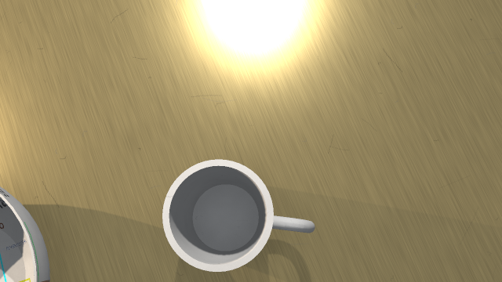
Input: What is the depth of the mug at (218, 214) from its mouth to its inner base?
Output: 0.101 m
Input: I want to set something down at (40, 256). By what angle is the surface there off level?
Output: 86°
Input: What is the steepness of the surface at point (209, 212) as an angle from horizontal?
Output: 0°
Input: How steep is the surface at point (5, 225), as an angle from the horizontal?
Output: 35°
